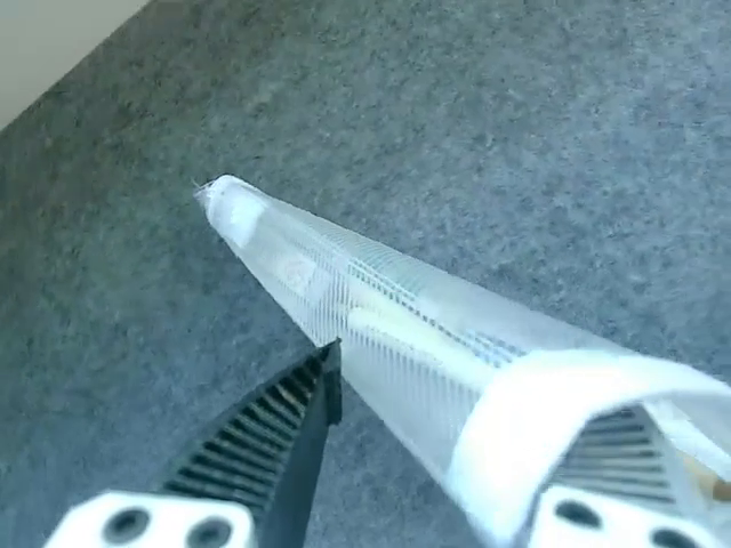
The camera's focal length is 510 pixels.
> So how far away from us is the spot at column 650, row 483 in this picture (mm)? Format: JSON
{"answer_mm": 79}
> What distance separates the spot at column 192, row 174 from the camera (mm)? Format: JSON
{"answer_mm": 352}
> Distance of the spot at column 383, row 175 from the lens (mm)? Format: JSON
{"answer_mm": 321}
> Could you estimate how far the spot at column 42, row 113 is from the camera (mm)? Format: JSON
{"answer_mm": 387}
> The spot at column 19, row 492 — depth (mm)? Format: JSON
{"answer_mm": 354}
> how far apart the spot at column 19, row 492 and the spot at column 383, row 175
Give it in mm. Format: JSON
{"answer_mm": 329}
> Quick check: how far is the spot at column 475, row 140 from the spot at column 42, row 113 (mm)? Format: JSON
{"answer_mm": 320}
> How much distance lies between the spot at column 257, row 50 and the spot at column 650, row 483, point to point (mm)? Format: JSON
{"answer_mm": 349}
